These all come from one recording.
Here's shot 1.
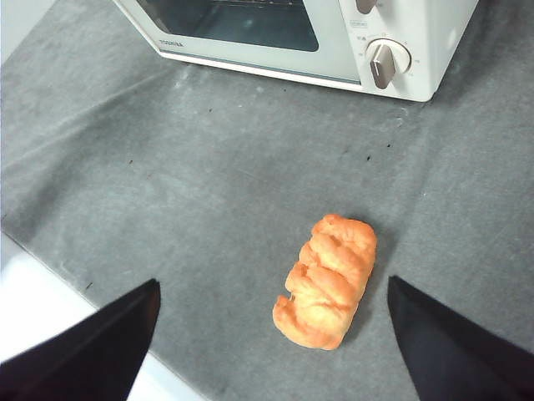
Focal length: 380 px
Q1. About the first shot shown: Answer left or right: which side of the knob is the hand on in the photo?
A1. Left.

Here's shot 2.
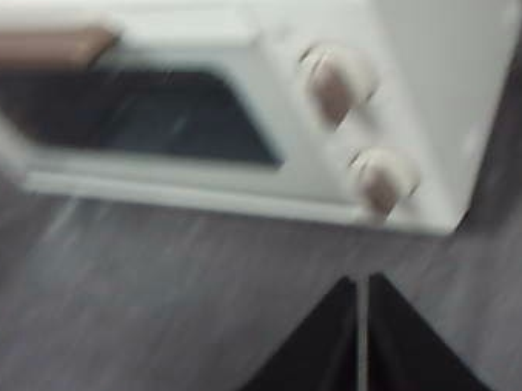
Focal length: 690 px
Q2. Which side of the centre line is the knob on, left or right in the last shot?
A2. Right.

